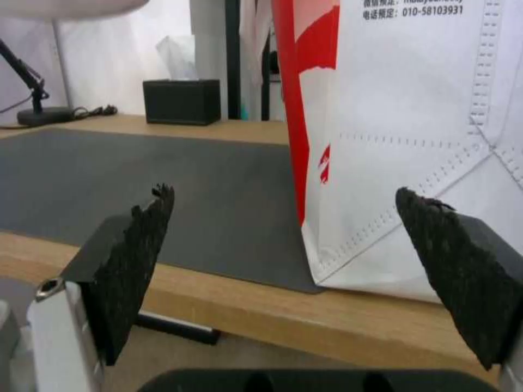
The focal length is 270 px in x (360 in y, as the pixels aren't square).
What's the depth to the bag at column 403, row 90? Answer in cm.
It's 19.1 cm away.
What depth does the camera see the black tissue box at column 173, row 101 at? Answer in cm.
About 79.0 cm from the camera.
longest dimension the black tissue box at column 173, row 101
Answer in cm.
22.9 cm or so.
